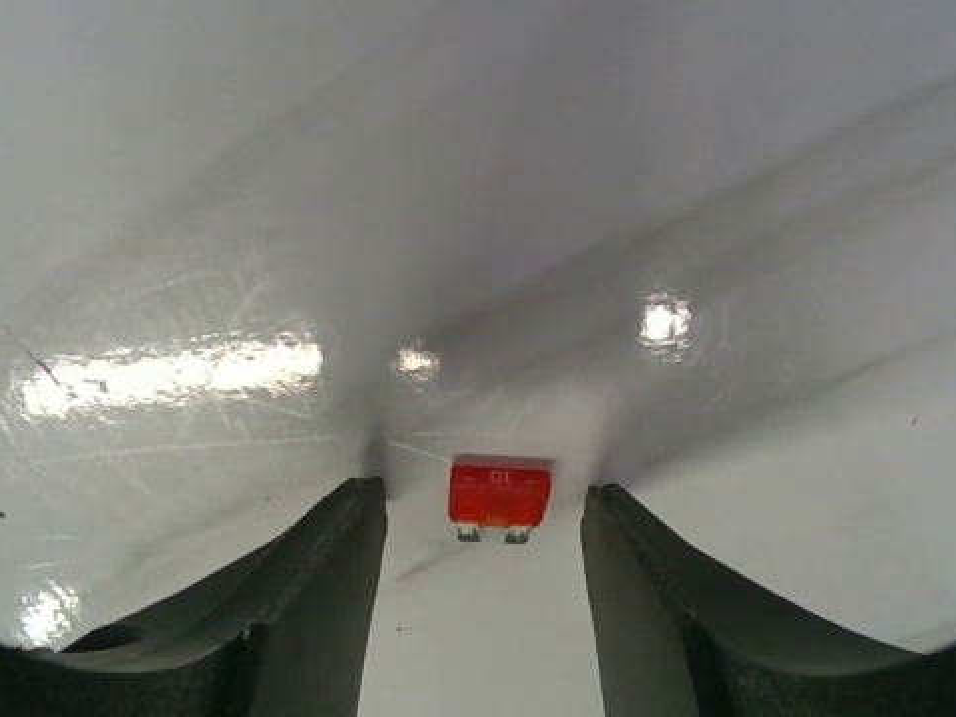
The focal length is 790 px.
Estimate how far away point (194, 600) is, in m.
0.09
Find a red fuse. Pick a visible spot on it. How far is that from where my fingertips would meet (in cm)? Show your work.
Where the fingertips would meet: at (467, 498), depth ≈ 14.9 cm
Red fuse: at (494, 492), depth ≈ 14.8 cm
Ahead = object depth - fingertip depth = 14.8 - 14.9 = -0.1 cm
Right of the fingertips ≈ 0.5 cm
Down from the fingertips ≈ -0.1 cm
Straight-line distance = sqrt(ahead^2 + right^2 + down^2) = sqrt((-0.1)^2 + 0.5^2 + (-0.1)^2) = 0.5 cm
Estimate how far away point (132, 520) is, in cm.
15.6
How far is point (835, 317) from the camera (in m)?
0.13
